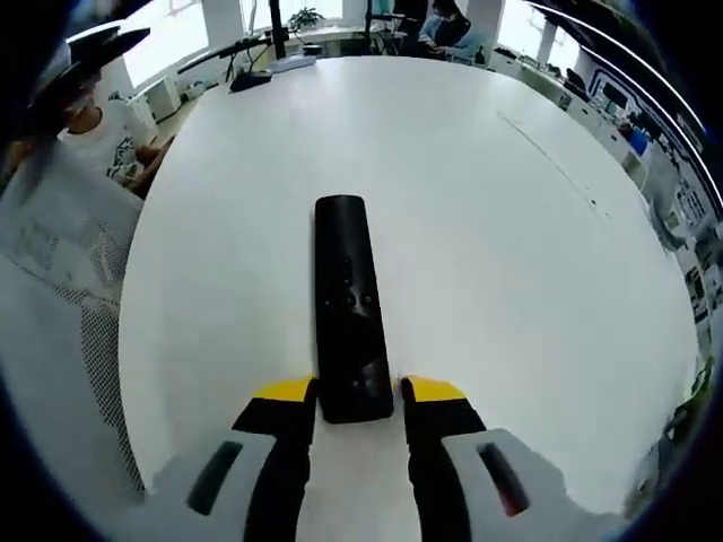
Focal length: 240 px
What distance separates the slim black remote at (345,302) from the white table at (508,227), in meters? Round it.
0.16
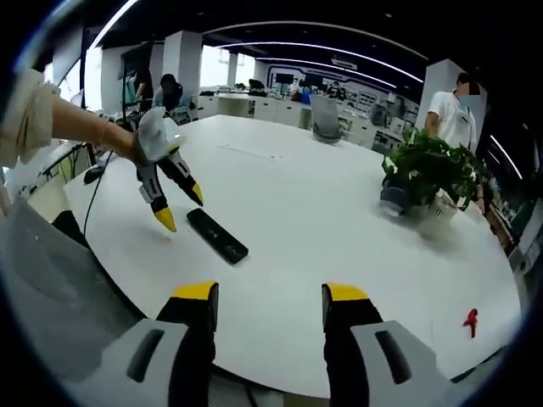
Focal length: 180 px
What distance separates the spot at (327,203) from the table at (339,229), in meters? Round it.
0.10
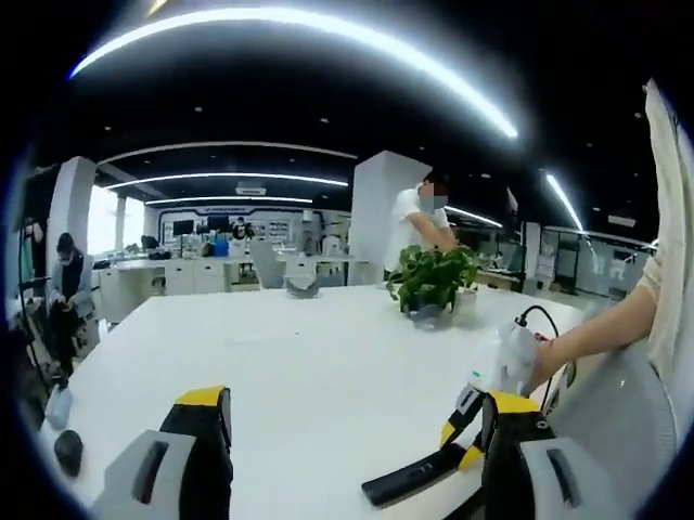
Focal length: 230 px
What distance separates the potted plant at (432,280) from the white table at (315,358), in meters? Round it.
0.51
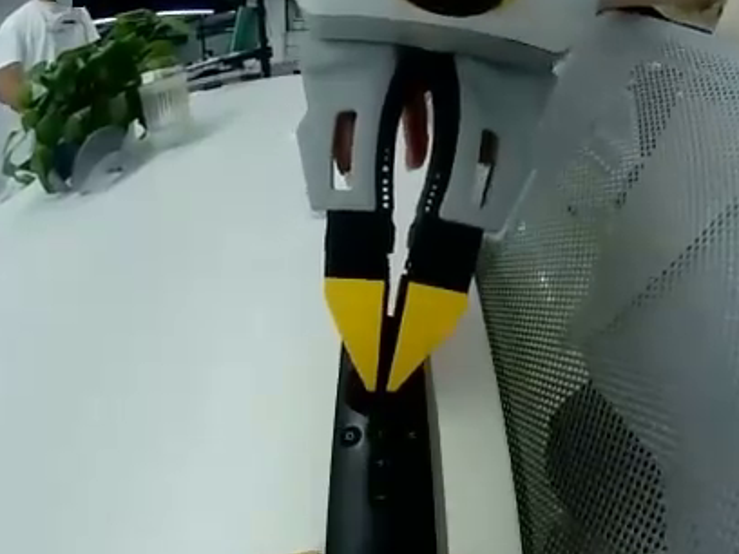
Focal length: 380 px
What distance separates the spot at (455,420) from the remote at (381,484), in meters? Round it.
0.05
